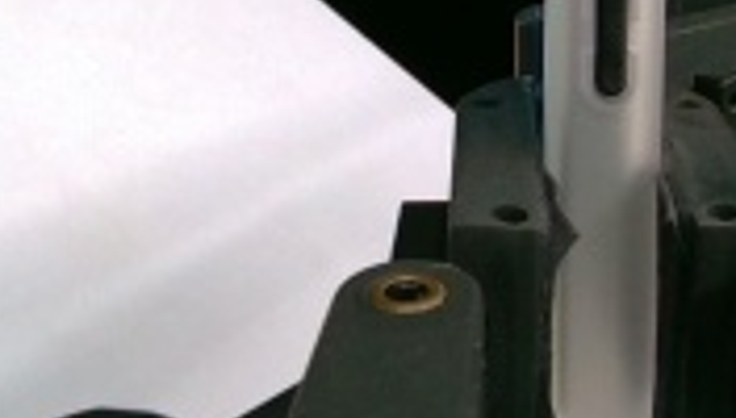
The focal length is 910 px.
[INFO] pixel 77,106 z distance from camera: 15.8 inches.
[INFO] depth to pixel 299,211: 16.4 inches.
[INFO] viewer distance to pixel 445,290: 3.0 inches.
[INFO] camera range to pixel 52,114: 15.5 inches.
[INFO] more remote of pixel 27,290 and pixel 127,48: Pixel 127,48.
